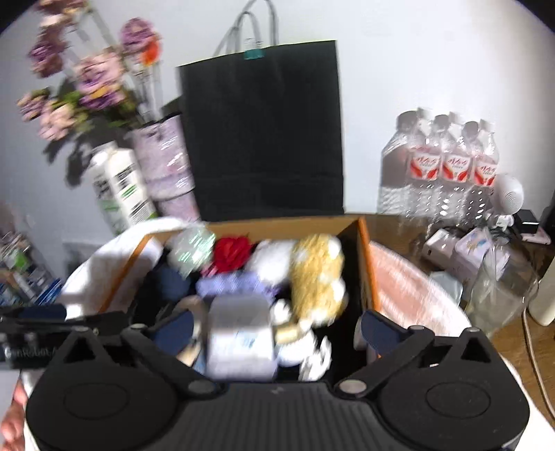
Prompt: For this image, determine the depth of the white pack located at <239, 338>. Answer in a sentence.
Response: Relative to the camera, the white pack located at <239, 338> sits at a depth of 22.9 cm.

Prompt: What's the distance to the surface at <288, 264> from the camera position? Answer in a sentence.
Response: Relative to the camera, the surface at <288, 264> sits at a depth of 28.7 cm.

Prompt: For my depth test, please say which of the surface at <491, 261> and the surface at <122, 276> is the farther object. Answer in a sentence.
Response: Depth comparison of the surface at <491, 261> and the surface at <122, 276>: the farther is the surface at <122, 276>.

Prompt: For this image, determine the depth of the surface at <77, 339>. Answer in a sentence.
Response: Seen from the camera, the surface at <77, 339> lies at a depth of 6.4 cm.

Prompt: Is the surface at <291, 146> or is the surface at <349, 270> the farther one from the camera? Answer in a sentence.
Response: Of the surface at <291, 146> and the surface at <349, 270>, the one with the larger depth is the surface at <291, 146>.

Prompt: Measure the straight-line distance from the surface at <291, 146> to the white pack located at <239, 338>. Answer in a sentence.
Response: Going straight from the surface at <291, 146> to the white pack located at <239, 338> covers 26.8 cm.

